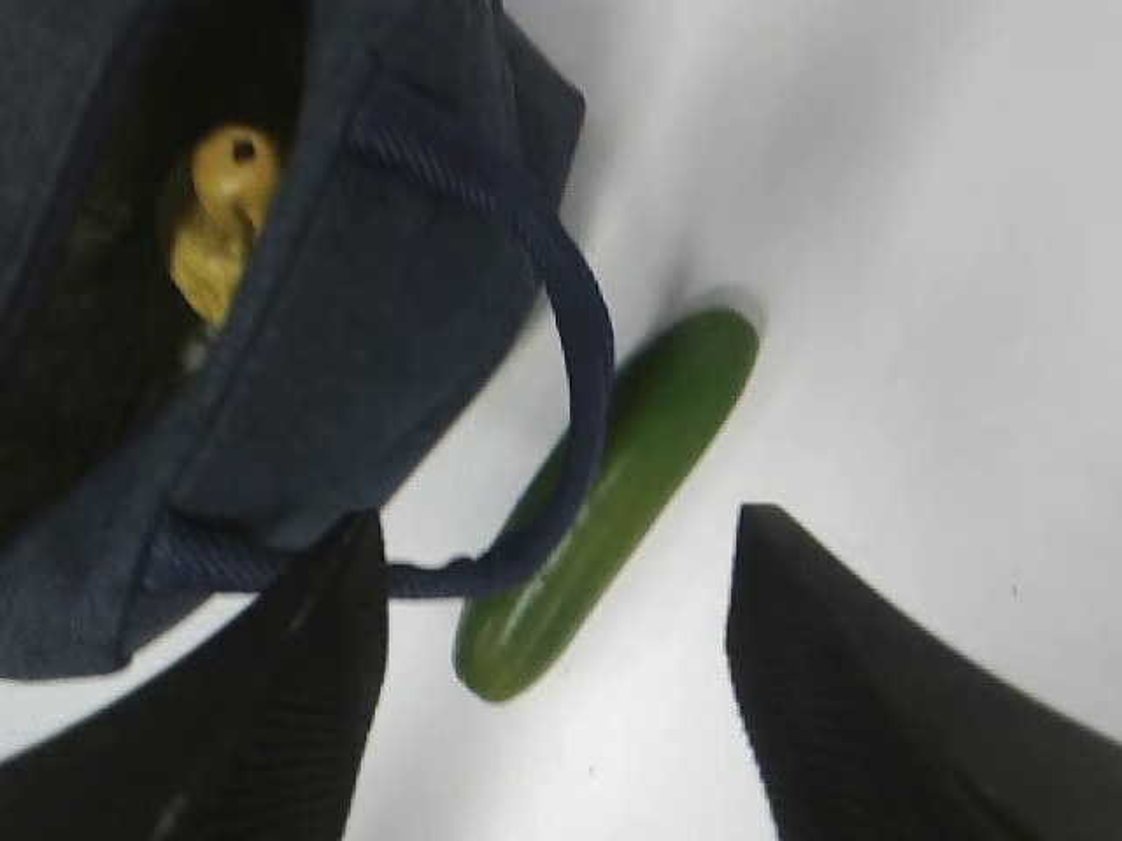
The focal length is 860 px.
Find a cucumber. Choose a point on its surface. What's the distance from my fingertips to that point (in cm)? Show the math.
Where the fingertips would meet: pixel (557, 568), depth: about 12.1 cm
Cucumber: pixel (616, 498), depth: about 31.5 cm
Ahead = object depth - fingertip depth = 31.5 - 12.1 = 19.4 cm
Right of the fingertips: about 2.0 cm
Down from the fingertips: about 1.5 cm
Straight-line distance = sqrt(ahead^2 + right^2 + down^2) = sqrt(19.4^2 + 2.0^2 + 1.5^2) = 19.6 cm
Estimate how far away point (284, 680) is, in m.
0.080
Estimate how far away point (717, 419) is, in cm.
31.8
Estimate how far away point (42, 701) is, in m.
0.391
